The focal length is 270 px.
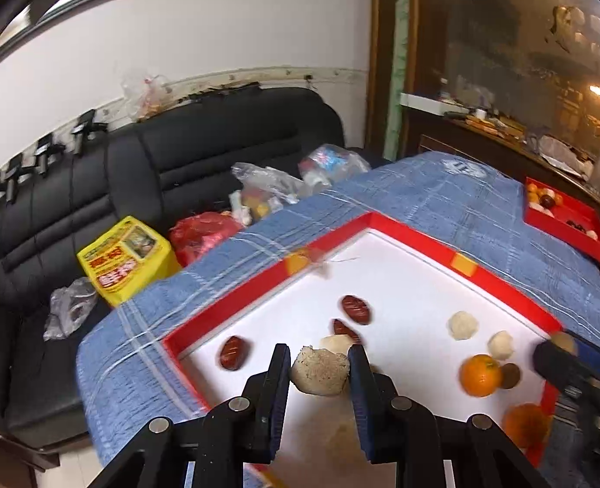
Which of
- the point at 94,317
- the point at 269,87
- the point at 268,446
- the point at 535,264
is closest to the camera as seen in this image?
the point at 268,446

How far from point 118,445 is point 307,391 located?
0.15 metres

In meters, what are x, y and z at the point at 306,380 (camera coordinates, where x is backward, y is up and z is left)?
(-0.100, -0.056, -0.002)

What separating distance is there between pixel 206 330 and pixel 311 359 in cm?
11.4

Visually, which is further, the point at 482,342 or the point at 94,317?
the point at 94,317

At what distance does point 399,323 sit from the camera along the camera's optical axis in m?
0.20

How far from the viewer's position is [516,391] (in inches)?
5.48

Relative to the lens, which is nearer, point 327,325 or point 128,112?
point 327,325

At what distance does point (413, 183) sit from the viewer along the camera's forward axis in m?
0.44

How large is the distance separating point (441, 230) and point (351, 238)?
13.7 cm

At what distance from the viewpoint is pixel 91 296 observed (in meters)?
0.66

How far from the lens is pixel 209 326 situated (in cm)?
18.9

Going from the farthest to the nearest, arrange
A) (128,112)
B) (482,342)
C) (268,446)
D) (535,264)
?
(128,112)
(535,264)
(482,342)
(268,446)

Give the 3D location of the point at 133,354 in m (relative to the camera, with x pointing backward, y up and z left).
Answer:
(-0.169, -0.081, 0.134)

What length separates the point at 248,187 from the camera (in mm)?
879

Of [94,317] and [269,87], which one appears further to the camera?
[269,87]

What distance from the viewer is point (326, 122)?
46.35 inches

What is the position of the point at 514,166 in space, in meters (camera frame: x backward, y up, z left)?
(-0.656, 0.296, -0.703)

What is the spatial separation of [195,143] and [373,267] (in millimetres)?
915

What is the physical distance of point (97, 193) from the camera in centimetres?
75.2

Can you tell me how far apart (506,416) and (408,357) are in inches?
3.91

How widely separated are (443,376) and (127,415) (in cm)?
23.5

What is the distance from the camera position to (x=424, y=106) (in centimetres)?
88.7
